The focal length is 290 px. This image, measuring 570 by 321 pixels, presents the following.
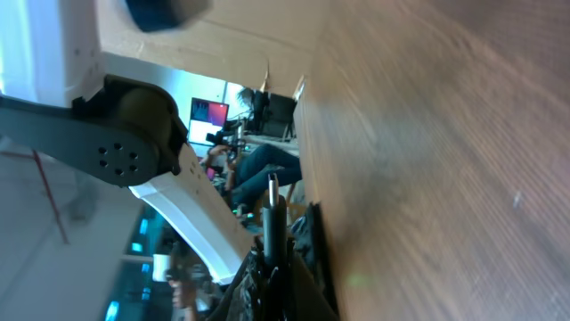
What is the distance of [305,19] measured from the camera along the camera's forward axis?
28.63 inches

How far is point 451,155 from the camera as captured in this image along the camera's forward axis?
27.1cm

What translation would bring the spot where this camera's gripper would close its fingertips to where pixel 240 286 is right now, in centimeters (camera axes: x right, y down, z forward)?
(-1.0, -0.5, -2.6)

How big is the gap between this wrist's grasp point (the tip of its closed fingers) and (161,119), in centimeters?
20.6

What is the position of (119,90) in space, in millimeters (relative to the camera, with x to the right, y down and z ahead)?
(-145, -61, 256)

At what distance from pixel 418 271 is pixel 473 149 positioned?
128mm

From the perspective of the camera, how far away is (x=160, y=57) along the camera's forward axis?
2.554 feet

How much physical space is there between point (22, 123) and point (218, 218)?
0.20m

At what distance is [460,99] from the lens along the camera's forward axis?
27.3 cm

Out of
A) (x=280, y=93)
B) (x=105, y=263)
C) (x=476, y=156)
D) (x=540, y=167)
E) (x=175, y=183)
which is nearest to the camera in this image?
(x=540, y=167)

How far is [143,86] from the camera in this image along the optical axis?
0.27m

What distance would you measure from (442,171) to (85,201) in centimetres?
467.6

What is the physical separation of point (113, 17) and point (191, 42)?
0.614ft

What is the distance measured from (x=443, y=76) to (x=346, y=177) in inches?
8.45

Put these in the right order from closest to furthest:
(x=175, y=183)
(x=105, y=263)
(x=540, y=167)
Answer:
(x=540, y=167) < (x=175, y=183) < (x=105, y=263)

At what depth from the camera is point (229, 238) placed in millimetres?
356

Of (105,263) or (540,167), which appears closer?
(540,167)

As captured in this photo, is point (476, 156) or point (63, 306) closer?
point (476, 156)

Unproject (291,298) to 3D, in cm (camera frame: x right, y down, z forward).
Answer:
(0.2, 3.0, 6.3)

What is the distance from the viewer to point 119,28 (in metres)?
0.72

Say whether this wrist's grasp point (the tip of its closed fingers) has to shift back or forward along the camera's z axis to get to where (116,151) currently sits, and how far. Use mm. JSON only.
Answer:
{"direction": "forward", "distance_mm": 143}

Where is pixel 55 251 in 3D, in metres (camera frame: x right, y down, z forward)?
(-2.589, 1.050, 3.272)

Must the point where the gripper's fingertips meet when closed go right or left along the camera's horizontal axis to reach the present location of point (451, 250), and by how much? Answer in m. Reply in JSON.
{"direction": "right", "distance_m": 0.148}

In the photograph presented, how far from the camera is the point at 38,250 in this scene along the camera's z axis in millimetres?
3196

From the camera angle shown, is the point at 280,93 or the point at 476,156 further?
the point at 280,93

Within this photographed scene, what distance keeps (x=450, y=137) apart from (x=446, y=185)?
0.05 m

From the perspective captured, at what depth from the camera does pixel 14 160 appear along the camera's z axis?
147.62 inches
